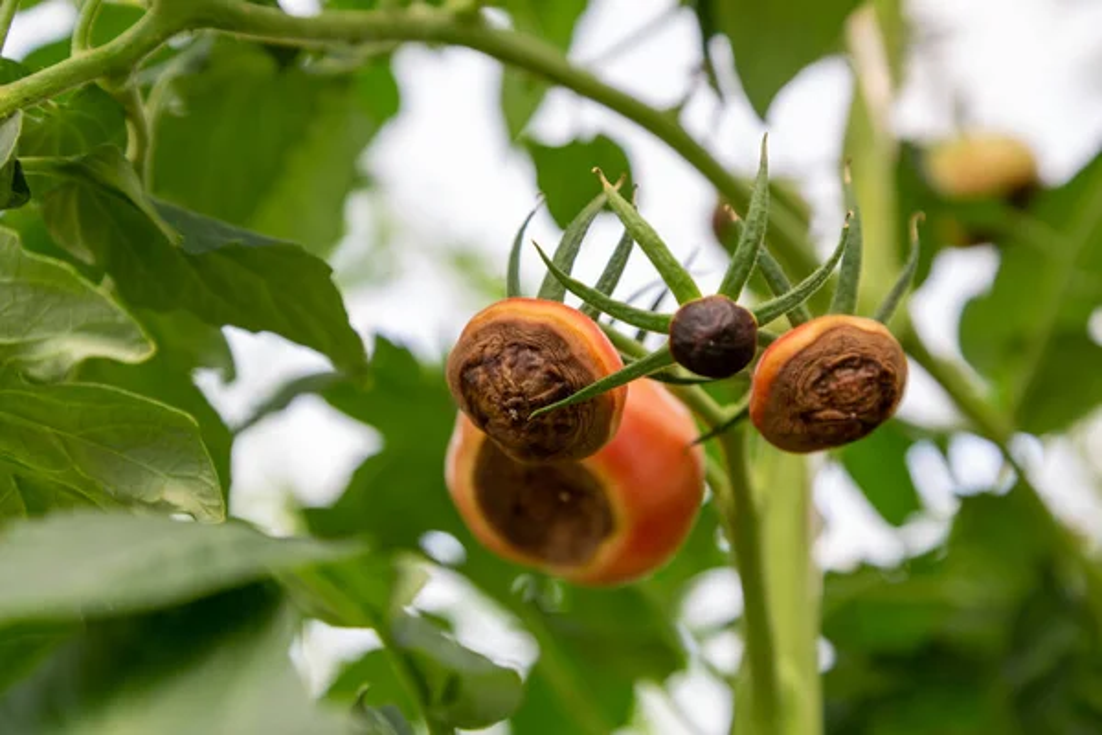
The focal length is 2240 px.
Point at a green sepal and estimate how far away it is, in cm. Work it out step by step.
Position in the image: (750, 232)
Opposite edges: (731, 298), (766, 136)
Size in pixels = √((766 - 731)² + (298 - 136)²) = 166 px
Physical size ≈ 3.1 cm
Distance = focal length × physical size / size in pixels = 2240 × 3.1 / 166 = 41.8 cm
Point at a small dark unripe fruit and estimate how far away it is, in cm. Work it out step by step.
Position in the image: (713, 337)
Opposite edges: (671, 331), (755, 342)
Size in pixels = √((755 - 671)² + (342 - 331)²) = 85 px
Physical size ≈ 1.5 cm
Distance = focal length × physical size / size in pixels = 2240 × 1.5 / 85 = 39.5 cm
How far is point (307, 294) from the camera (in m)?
0.508
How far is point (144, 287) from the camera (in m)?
0.519
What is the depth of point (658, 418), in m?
0.545
